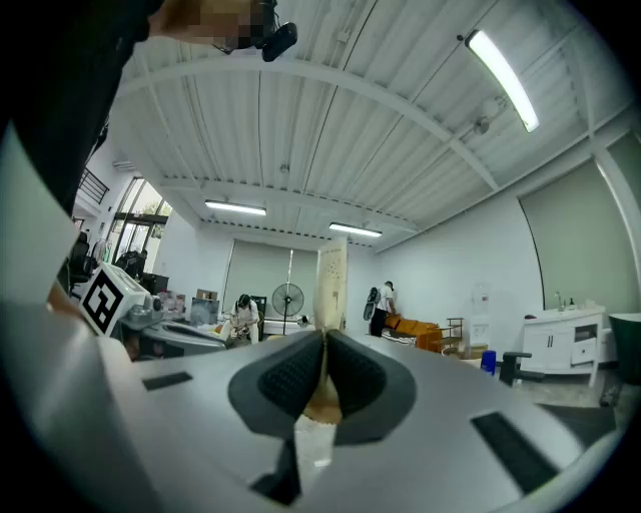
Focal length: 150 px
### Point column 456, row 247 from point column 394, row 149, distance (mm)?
About 2302mm

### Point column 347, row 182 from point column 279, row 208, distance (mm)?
About 1645mm

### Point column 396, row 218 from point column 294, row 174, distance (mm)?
About 2316mm

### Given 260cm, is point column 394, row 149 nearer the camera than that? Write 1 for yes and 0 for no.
1

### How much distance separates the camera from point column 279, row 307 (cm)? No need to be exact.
About 392cm

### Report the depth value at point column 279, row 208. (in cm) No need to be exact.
About 322cm

